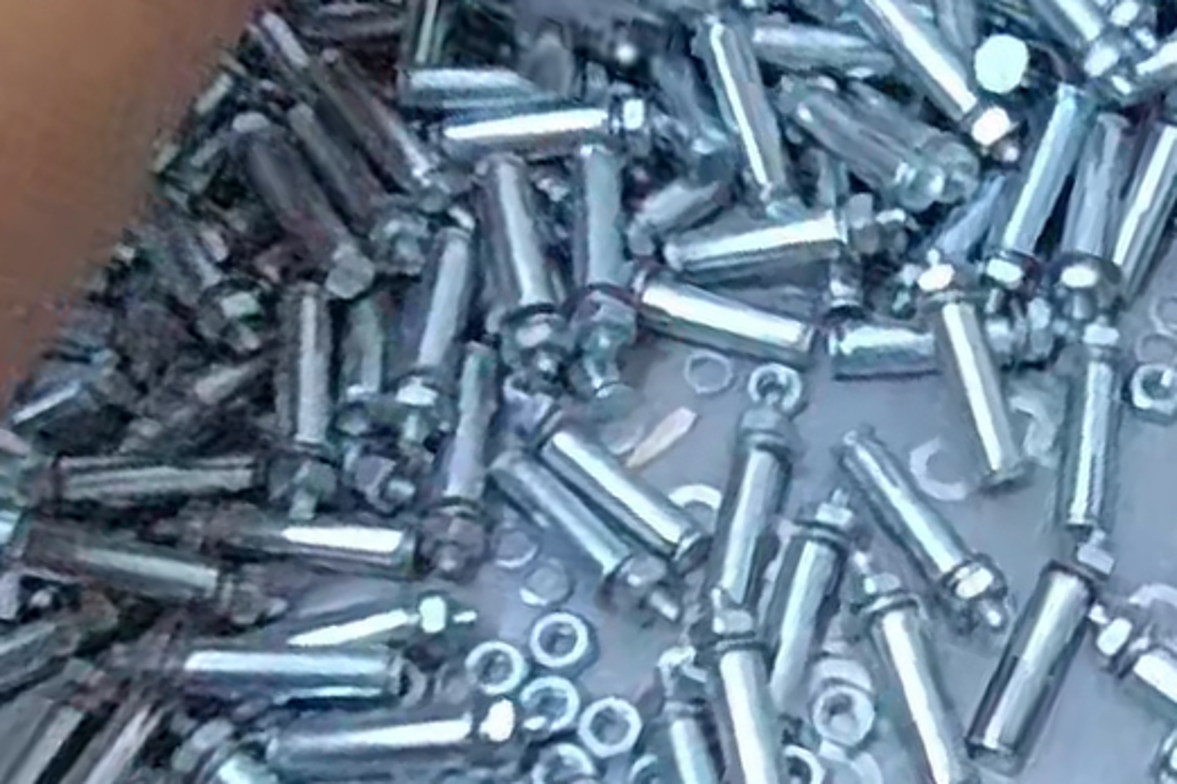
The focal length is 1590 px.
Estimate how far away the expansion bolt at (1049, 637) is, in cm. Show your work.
Opposite edges: (1096, 530), (987, 766)
True size ≈ 5.4 cm
Size in the image = √((1096 - 987)² + (766 - 530)²) = 260 px
Depth = focal length × true size / size in the image = 1590 × 5.4 / 260 = 33.0 cm
